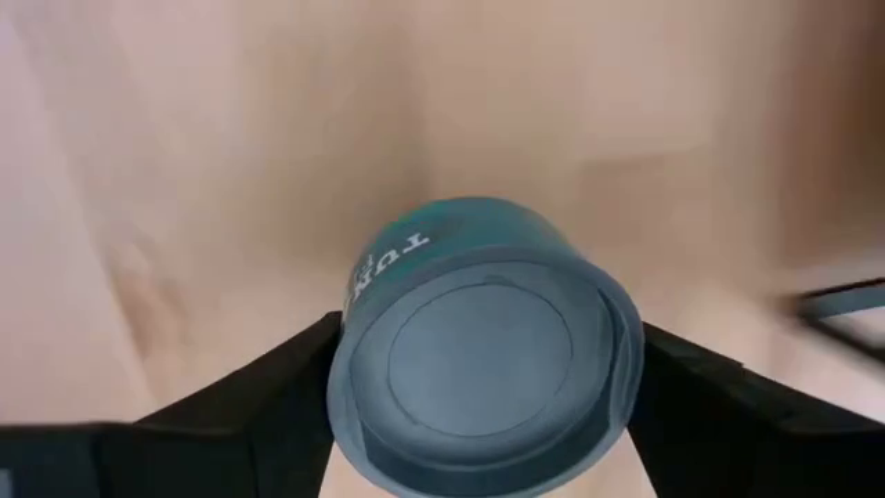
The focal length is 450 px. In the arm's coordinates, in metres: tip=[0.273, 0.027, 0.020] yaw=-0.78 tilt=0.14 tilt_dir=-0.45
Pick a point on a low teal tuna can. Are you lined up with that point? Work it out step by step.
Low teal tuna can: at (483, 361)
Where the gripper would land: (482, 326)
Offset right in the image ≈ -0.004 m
Offset up in the image ≈ 0.001 m
Image right, in the arm's axes = (cos(yaw), sin(yaw)) = (cos(-0.78), sin(-0.78)) = (0.711, -0.703)
Image up, in the arm's axes = (-sin(yaw), cos(yaw)) = (0.703, 0.711)
Move = offset right × image right + offset up × image up = -0.004 × (0.711, -0.703) + 0.001 × (0.703, 0.711) = (-0.002, 0.004) m
New position = tip + move = (0.273, 0.027) + (-0.002, 0.004) = (0.271, 0.031) m
Length of the move = √((-0.002)² + 0.004²) = 0.004 m
Lined up (within 0.02 m)? 0.004 < 0.02, so yes
